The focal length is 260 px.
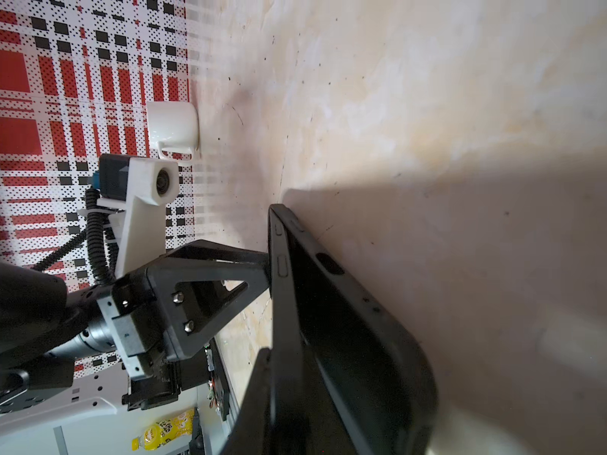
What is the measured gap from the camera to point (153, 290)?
17.0cm

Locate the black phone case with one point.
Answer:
(371, 334)

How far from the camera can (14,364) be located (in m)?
0.164

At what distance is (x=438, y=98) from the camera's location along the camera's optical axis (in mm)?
84

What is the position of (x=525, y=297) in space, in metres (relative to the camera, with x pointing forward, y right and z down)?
(0.071, 0.058, 0.017)

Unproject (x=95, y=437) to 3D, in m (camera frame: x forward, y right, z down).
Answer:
(0.764, -0.651, 0.614)

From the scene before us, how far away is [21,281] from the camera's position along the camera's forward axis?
158 mm

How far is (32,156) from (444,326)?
0.777 m

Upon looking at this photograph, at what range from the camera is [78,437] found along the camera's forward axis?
742 millimetres

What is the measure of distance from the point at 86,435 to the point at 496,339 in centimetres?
113.9

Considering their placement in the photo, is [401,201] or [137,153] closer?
[401,201]

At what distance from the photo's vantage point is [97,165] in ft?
1.868

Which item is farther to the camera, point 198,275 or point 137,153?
point 137,153

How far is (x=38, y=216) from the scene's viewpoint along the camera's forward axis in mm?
539

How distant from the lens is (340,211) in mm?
131

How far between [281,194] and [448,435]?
149 millimetres

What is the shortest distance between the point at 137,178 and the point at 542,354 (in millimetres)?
215

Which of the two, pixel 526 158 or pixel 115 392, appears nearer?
pixel 526 158
